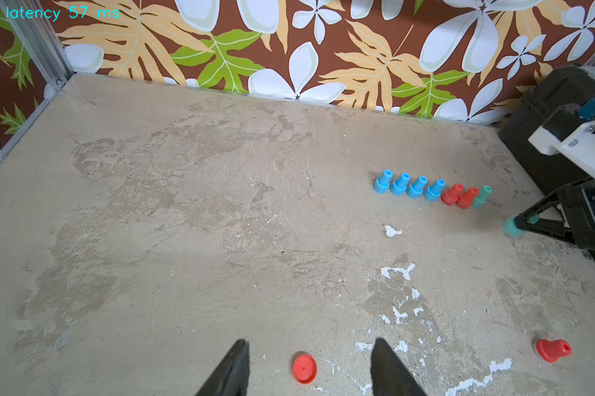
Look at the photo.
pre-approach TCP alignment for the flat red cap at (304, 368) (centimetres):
left by 0.9; down by 17.7
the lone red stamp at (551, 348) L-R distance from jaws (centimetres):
right by 31.6
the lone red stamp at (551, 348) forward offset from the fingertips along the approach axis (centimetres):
15.0
